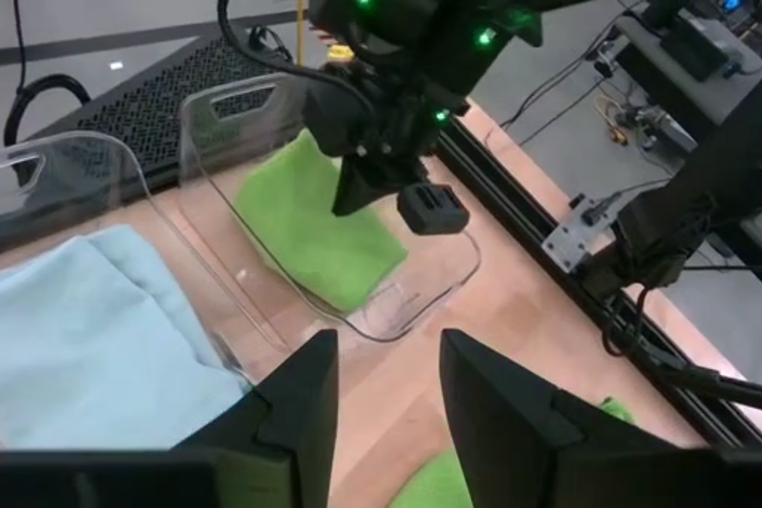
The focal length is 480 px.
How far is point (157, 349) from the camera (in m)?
0.309
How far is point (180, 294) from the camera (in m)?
0.351
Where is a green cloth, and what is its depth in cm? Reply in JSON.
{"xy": [338, 253], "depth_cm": 46.1}
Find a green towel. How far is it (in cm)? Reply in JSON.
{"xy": [430, 507], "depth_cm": 39.9}
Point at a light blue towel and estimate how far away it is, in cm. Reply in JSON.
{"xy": [73, 352], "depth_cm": 30.2}
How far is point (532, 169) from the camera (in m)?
0.752
